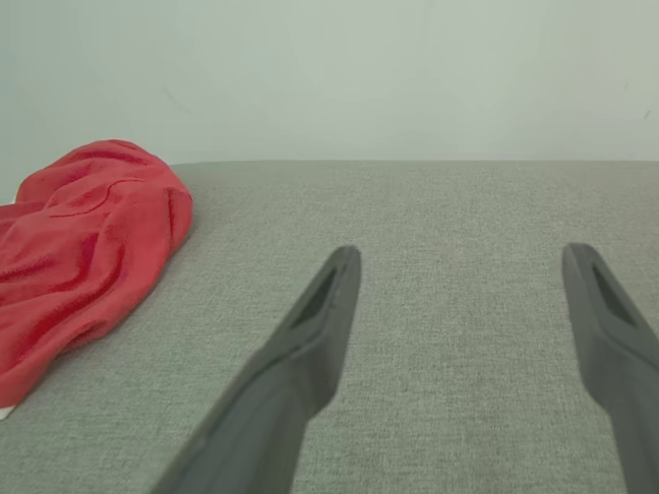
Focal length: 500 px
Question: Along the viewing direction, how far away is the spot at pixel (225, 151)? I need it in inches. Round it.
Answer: Approx. 26 in.

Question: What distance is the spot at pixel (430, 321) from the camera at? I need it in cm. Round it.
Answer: Approx. 25 cm.

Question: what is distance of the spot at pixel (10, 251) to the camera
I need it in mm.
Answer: Approx. 323 mm.

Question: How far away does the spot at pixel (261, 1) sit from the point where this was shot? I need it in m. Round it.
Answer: Approx. 0.57 m.

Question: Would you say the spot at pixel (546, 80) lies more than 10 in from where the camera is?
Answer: Yes.

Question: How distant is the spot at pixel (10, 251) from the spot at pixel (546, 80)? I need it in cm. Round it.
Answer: Approx. 52 cm.

